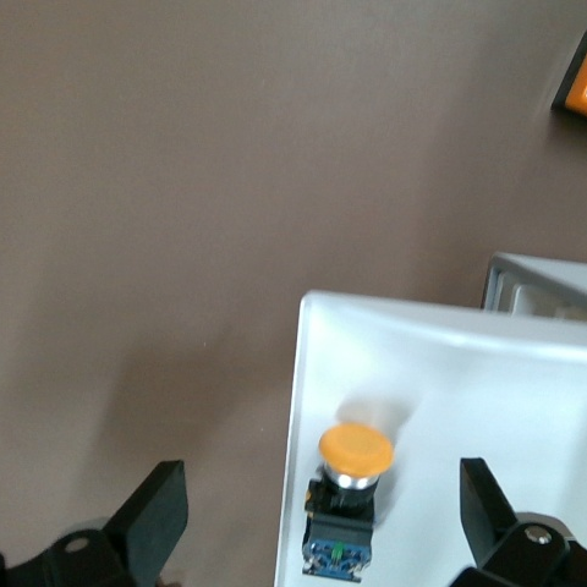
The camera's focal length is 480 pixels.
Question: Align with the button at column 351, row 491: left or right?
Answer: The answer is right.

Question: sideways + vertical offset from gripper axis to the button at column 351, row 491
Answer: Shift 10 millimetres to the right and 47 millimetres down.

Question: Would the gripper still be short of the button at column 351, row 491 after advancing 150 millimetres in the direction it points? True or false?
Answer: false

